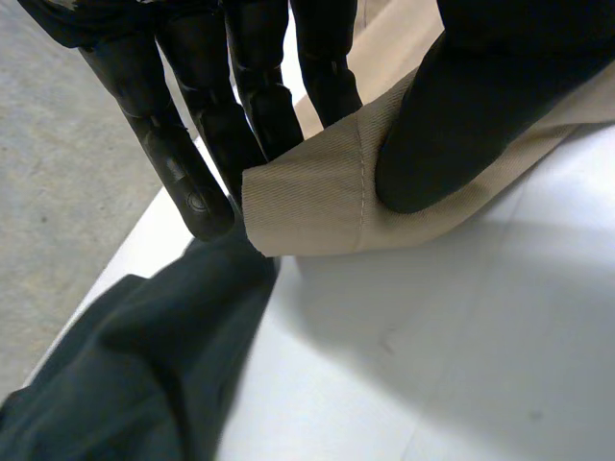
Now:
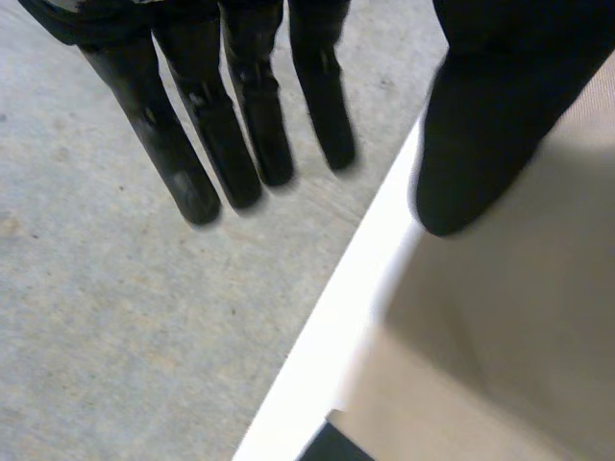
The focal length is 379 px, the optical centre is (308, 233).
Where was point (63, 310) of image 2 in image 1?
out of view
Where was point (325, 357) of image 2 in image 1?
[140, 261]
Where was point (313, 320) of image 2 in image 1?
[135, 232]
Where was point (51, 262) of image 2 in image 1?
out of view
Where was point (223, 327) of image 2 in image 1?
[30, 235]
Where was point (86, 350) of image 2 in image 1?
out of view
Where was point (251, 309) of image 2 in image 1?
[65, 218]
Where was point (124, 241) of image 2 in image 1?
out of view
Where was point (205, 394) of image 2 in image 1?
[4, 303]
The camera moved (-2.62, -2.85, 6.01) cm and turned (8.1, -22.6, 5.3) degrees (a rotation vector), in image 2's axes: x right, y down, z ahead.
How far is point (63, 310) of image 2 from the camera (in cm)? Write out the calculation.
Match in image 1: out of view, so can't triangulate
Depth by eye: about 48.9 cm
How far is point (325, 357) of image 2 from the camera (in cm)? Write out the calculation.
Match in image 1: (140, 261)
Lens distortion: small
Without the rotation = (140, 261) rotated by (-8.1, 22.6, -5.3) degrees = (303, 319)
Parallax in y = 319 - 357 = -38 px
Pixels from centre = 319 - 233 = 86 px
Depth = (focal length * move down - pixels from centre * move ahead) / parallax = (379 * (-2.85) - 86 * 6.01) / (-38) = (-1080.15 - 516.86) / (-38) = -1597.01 / (-38) = 42.0 cm
